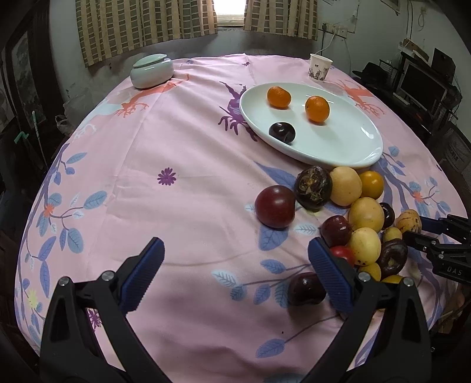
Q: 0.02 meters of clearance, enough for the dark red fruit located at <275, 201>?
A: No
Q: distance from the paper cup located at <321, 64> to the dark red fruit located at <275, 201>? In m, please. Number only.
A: 0.486
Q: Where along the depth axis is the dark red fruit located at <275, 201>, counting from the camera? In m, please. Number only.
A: 0.157
